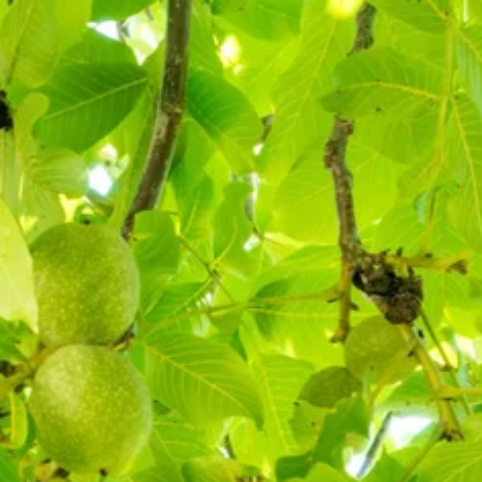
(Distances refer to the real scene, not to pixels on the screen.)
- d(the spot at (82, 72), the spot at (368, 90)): 0.16 metres
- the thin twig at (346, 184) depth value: 0.93 metres
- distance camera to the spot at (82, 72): 0.92 metres
